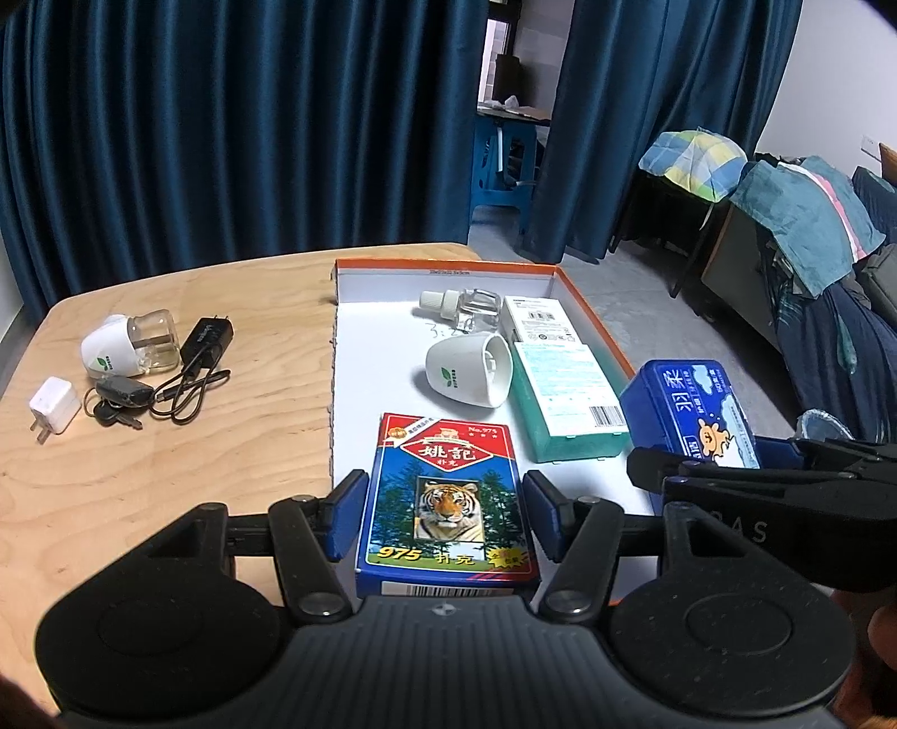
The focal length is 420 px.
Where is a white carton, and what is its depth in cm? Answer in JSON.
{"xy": [541, 328], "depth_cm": 37.1}
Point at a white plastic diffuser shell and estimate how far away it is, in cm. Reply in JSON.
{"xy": [468, 372], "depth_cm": 29.3}
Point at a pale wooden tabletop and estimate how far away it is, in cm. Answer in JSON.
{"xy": [167, 448], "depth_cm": 26.0}
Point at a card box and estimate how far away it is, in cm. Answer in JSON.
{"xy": [445, 498], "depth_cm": 14.4}
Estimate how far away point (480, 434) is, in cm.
18.0
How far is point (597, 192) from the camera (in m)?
1.307
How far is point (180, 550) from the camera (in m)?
0.075
